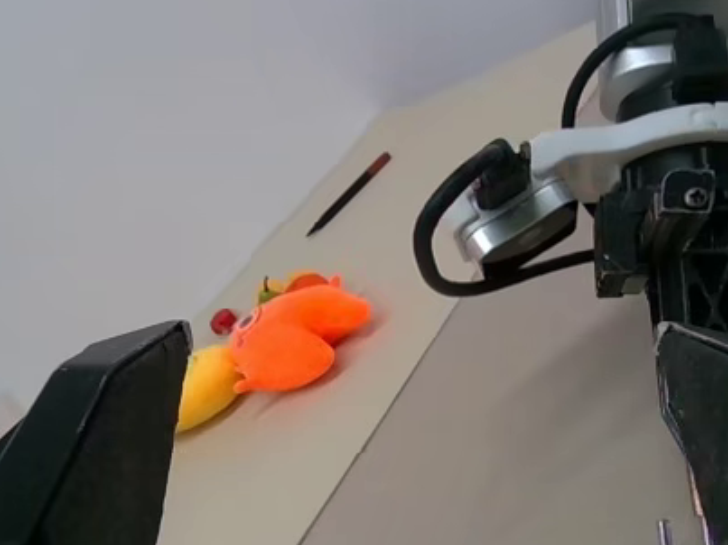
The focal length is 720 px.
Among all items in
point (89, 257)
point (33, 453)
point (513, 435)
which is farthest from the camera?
point (89, 257)

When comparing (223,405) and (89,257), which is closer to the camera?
(223,405)

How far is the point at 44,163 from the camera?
0.71 meters

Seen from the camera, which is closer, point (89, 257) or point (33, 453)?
point (33, 453)

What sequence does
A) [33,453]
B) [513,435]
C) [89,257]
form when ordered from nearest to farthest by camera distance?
1. [33,453]
2. [513,435]
3. [89,257]

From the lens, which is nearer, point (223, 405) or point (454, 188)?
point (454, 188)

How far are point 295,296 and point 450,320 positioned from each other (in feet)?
0.42

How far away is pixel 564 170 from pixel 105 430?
200 mm

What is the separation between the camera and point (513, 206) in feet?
0.81

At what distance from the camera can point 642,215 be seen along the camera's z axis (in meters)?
0.23

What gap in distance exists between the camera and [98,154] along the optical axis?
74.6cm

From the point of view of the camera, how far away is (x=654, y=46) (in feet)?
0.83

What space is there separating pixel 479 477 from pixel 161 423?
241 mm

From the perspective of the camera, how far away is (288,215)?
86.4 cm

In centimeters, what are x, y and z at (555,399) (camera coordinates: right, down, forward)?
(8.6, 5.7, 31.8)

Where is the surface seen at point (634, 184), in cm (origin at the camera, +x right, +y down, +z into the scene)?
(9.0, -2.9, 23.9)

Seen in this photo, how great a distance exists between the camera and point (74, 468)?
0.07 metres

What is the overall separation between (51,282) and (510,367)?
509mm

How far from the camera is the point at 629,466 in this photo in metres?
0.26

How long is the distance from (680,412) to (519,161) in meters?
0.15

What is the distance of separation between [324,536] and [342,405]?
0.11 meters

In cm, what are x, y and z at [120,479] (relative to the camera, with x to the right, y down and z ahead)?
(-2.6, 2.2, 7.5)

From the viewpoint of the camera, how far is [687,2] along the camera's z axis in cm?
25.7
